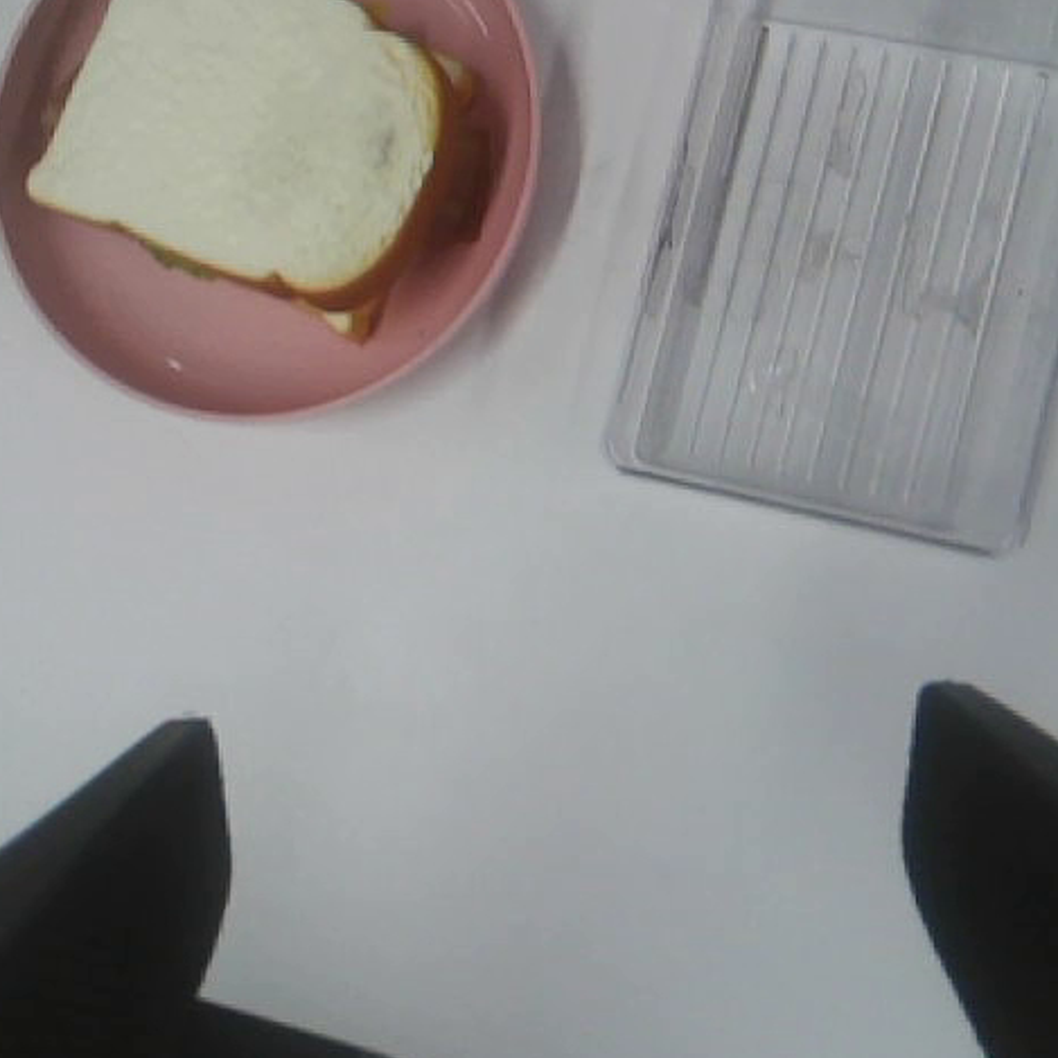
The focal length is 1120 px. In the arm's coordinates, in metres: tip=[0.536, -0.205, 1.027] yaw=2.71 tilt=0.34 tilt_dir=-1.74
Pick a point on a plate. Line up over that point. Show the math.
Plate: at (215, 348)
Going straight down, the gripper lands at: (595, 543)
Offset right in the picture ≈ -0.144 m
Offset up in the picture ≈ 0.071 m
Picture right, in the arm's axes = (cos(yaw), sin(yaw)) = (cos(2.71), sin(2.71)) = (-0.908, 0.418)
Picture up, in the arm's axes = (-sin(yaw), cos(yaw)) = (-0.418, -0.908)
Move = offset right × picture right + offset up × picture up = -0.144 × (-0.908, 0.418) + 0.071 × (-0.418, -0.908) = (0.101, -0.125) m
Goal = tip + move = (0.536, -0.205) + (0.101, -0.125) = (0.637, -0.330) m
Length of the move = √(0.101² + (-0.125)²) = 0.161 m
Lined up to begin with (within 0.02 m)? 0.161 ≥ 0.02, so no
